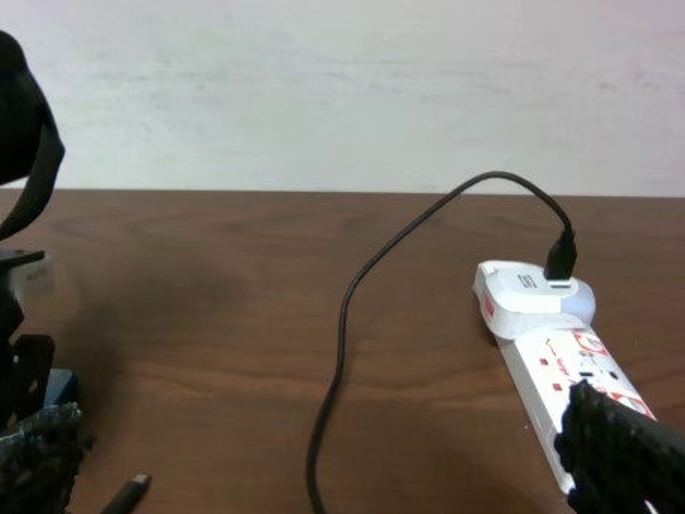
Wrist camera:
Q1. From the tips of the fingers, how far forward along the approach axis is the black plug at (559,264)? (Unit: cm) Answer in JSON.
A1. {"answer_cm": 22.0}

Q2. Is the black plug at (559,264) left or right of the robot hand? Answer in JSON.
A2. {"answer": "right"}

